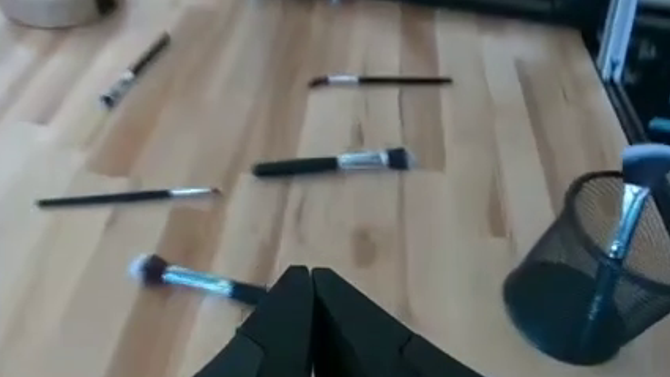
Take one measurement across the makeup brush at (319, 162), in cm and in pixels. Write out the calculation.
Real span ≈ 14.0 cm
Opposite edges: (254, 166), (413, 157)
Span in pixels = sqrt((413 - 254)^2 + (166 - 157)^2) = 159 px
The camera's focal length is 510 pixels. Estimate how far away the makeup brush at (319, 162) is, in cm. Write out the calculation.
Distance = focal length * real span / span in pixels = 510 * 14.0 / 159 = 44.9 cm
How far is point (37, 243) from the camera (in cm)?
37.0
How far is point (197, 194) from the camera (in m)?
0.411
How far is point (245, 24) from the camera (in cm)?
58.8
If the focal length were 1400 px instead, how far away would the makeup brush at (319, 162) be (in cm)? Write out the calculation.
Distance = focal length * real span / span in pixels = 1400 * 14.0 / 159 = 123.3 cm
